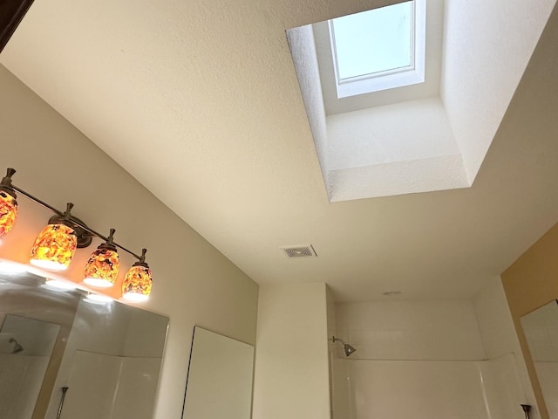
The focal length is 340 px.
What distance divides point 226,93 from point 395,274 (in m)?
2.05

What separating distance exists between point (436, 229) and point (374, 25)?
3.64ft

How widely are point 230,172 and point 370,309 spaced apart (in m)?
2.52

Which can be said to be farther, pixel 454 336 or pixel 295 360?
pixel 454 336

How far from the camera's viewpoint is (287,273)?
8.75ft

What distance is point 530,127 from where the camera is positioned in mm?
1124

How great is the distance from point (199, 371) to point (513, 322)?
2085 mm

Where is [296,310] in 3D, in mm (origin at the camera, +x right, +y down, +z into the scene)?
(149, 839, 2818)

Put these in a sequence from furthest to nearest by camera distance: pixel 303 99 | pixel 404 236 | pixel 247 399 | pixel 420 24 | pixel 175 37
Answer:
pixel 247 399
pixel 404 236
pixel 420 24
pixel 303 99
pixel 175 37

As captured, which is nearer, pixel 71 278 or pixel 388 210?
pixel 71 278

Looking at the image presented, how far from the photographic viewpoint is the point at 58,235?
3.29ft

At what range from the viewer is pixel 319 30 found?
1.55m

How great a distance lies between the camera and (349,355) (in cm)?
319

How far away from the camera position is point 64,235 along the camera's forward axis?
1.01 meters

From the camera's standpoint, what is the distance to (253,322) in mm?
2791

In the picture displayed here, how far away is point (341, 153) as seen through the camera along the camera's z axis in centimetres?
177

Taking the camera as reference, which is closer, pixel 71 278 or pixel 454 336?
pixel 71 278

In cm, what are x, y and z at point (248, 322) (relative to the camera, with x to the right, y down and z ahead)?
(-24, 89, 267)

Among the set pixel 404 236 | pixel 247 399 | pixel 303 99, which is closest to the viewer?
pixel 303 99

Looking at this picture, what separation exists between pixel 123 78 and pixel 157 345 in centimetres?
117

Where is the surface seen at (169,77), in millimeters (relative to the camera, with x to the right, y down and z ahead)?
(-335, -404, 1035)

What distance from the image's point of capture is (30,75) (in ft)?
3.41

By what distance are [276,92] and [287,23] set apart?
0.23 m
